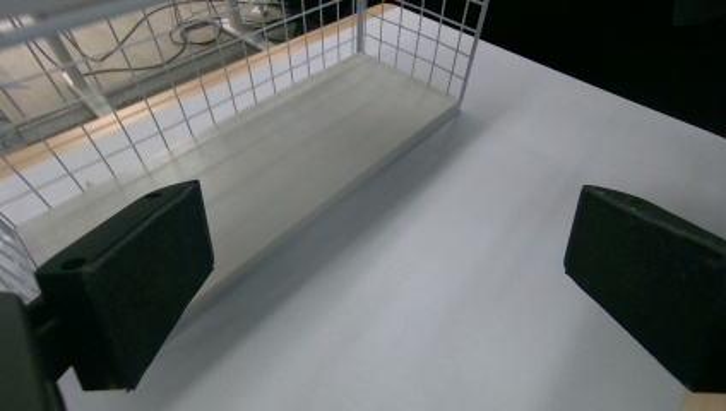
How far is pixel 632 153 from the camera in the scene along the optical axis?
1.266ft

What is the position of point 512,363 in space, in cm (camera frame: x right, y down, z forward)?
(9.8, 10.3, 24.2)

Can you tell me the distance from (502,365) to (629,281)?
20.8 cm

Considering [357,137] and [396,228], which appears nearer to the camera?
[396,228]

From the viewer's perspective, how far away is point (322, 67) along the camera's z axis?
466mm

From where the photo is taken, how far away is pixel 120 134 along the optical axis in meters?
0.371

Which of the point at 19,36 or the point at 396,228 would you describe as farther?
the point at 396,228

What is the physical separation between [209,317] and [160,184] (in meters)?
0.130

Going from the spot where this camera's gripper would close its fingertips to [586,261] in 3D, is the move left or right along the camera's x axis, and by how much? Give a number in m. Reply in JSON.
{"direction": "right", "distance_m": 0.032}

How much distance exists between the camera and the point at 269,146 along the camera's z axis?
1.142ft

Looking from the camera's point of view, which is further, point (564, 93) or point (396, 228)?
point (564, 93)

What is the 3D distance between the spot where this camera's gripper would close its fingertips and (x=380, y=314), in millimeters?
166

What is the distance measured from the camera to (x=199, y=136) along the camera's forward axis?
0.354 meters

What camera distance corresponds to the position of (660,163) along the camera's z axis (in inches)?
14.86

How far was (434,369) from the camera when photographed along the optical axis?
238 millimetres

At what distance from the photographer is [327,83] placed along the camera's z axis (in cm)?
42.3

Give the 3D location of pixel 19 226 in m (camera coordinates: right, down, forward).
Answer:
(-0.260, 0.016, 0.279)

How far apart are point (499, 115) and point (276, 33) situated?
1783 mm

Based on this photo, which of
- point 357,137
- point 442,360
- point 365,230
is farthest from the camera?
point 357,137

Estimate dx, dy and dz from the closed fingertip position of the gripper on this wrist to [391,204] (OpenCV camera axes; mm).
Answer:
(15, -3, 215)

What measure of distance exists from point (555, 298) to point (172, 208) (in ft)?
0.909

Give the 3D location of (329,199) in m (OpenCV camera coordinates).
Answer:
(-0.028, -0.005, 0.311)

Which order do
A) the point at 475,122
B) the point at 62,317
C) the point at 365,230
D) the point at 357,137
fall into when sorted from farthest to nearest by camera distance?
the point at 475,122
the point at 357,137
the point at 365,230
the point at 62,317

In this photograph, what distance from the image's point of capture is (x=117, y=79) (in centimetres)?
161.5

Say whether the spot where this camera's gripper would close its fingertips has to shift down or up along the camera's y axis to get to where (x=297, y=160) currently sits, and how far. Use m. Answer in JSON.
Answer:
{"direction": "up", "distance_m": 0.043}

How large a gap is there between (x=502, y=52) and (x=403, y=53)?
0.146m

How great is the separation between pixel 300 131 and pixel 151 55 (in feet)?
5.931
